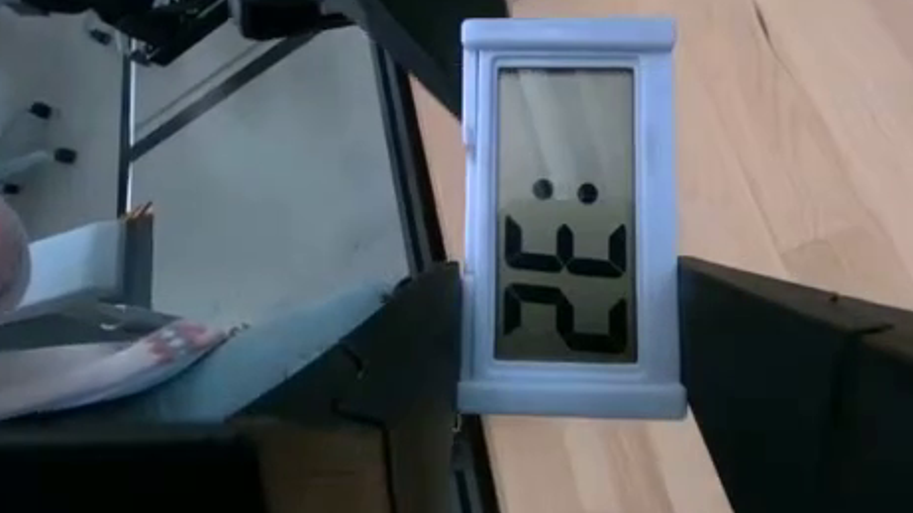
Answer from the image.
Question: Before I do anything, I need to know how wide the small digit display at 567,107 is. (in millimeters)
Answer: 21 mm.

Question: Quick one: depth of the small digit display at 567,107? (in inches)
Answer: 4.1 in.

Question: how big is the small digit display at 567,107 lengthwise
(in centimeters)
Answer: 4.6 cm.

